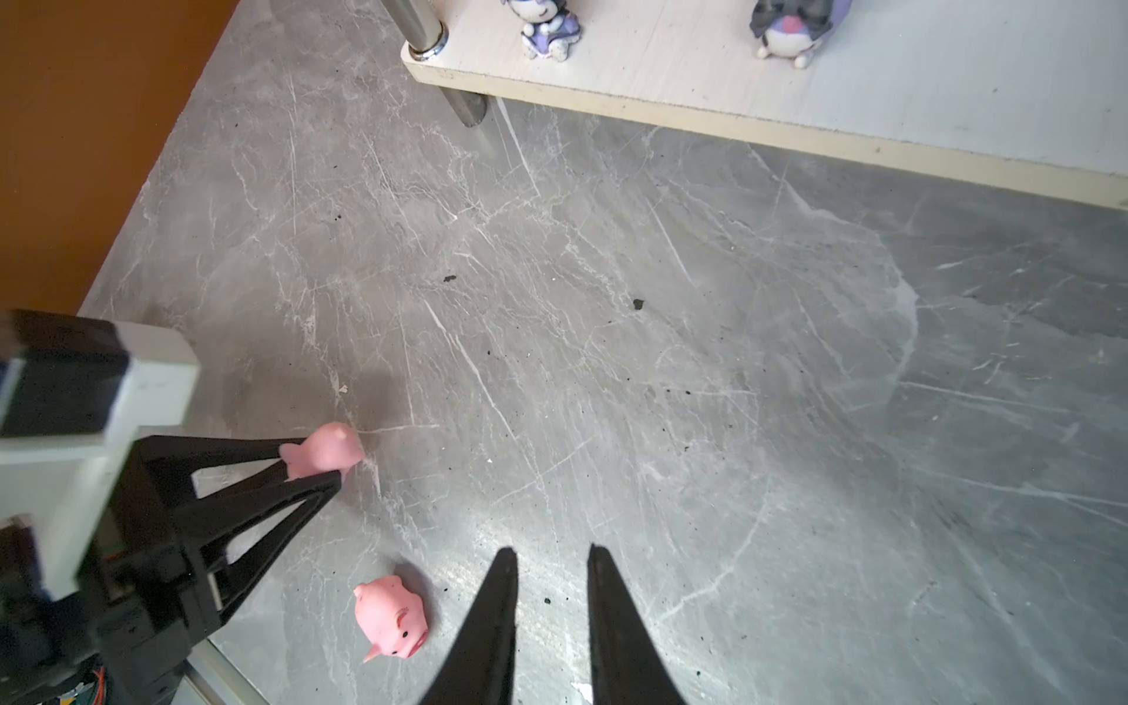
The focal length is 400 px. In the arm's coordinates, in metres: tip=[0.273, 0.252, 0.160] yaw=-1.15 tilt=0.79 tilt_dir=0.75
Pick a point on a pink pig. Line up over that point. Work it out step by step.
Pink pig: pixel (389, 608)
Spot straight below the gripper: (627, 502)
Gap right in the picture ≈ -0.137 m
Gap up in the picture ≈ -0.055 m
Picture right, in the arm's axes = (cos(yaw), sin(yaw)) = (cos(-1.15), sin(-1.15)) = (0.408, -0.913)
Picture up, in the arm's axes = (-sin(yaw), cos(yaw)) = (0.913, 0.408)
Move = gap right × picture right + gap up × picture up = -0.137 × (0.408, -0.913) + (-0.055) × (0.913, 0.408) = (-0.106, 0.103) m
Target = tip + move = (0.273, 0.252) + (-0.106, 0.103) = (0.167, 0.355) m
Distance to move = √((-0.106)² + 0.103²) = 0.148 m
Lined up before the move (within 0.02 m)? 0.148 ≥ 0.02, so no
